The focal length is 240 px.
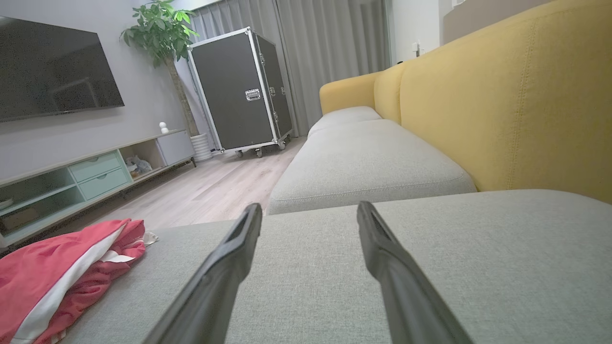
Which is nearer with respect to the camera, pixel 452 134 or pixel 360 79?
pixel 452 134

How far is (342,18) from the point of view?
307.0 cm

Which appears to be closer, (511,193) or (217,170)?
(511,193)

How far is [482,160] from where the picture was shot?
57.6 centimetres

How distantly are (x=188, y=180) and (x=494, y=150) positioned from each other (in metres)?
2.530

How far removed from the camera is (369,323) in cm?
21.6

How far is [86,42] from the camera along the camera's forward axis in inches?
82.02

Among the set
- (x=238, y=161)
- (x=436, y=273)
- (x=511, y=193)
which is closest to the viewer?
(x=436, y=273)

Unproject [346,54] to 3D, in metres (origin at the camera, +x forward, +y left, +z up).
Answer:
(3.212, -0.548, 1.874)

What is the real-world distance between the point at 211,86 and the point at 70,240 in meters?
2.579

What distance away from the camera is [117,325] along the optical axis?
0.887ft

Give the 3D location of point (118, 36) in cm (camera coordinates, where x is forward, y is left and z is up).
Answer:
(250.7, 207.2, 172.0)

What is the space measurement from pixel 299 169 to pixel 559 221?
62.0 cm

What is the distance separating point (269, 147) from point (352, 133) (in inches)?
83.50

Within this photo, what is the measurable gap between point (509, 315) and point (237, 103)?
277.5 centimetres

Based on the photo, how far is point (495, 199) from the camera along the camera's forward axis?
1.303ft

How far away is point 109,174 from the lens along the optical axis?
1.958 meters

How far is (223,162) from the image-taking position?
2.941 metres

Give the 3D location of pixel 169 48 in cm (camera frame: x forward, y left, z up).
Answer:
(290.9, 172.6, 180.0)

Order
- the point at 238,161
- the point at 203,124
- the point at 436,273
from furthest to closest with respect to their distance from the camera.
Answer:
the point at 203,124 > the point at 238,161 > the point at 436,273

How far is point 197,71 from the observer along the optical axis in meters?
2.505

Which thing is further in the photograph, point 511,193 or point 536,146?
point 536,146

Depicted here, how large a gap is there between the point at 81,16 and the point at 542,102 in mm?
3461
